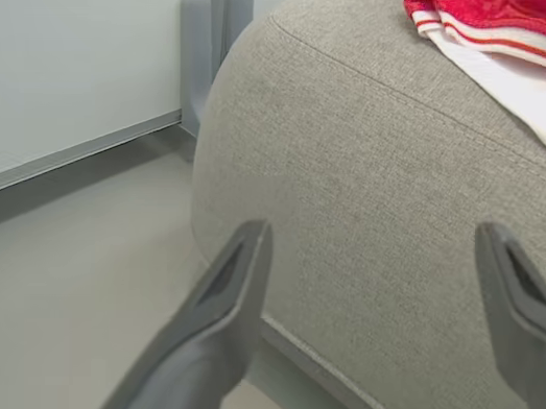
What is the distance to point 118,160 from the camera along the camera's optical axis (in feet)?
2.355

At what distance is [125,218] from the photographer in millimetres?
637

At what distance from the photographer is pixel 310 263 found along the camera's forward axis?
1.122ft

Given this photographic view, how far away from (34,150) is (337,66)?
1.279 ft

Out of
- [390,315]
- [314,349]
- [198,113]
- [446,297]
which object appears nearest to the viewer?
[446,297]

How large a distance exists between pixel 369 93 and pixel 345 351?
0.181 meters

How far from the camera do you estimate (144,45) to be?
23.74 inches

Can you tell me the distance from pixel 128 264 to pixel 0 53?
23.6cm

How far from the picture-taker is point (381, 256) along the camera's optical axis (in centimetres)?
29.7

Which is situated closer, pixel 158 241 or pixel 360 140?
pixel 360 140

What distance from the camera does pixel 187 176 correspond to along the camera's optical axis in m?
0.709

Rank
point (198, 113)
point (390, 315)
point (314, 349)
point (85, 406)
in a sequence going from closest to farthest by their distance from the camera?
point (390, 315) < point (314, 349) < point (85, 406) < point (198, 113)

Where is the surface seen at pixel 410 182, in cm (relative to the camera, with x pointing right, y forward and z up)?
(7.7, 27.5, 1.3)

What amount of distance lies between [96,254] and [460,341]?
43.2 centimetres

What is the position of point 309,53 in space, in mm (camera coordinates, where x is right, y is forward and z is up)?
(24, 323, 96)

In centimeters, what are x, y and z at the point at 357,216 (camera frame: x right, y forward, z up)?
(5.1, 29.9, -0.7)

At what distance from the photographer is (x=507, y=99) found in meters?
0.264

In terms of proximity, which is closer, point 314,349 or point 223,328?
point 223,328

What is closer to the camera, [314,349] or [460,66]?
[460,66]

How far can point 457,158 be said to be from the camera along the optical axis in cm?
26.4

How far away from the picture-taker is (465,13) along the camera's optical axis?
0.974 feet

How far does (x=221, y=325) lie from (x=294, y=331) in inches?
12.64

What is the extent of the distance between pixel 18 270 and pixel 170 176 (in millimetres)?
217
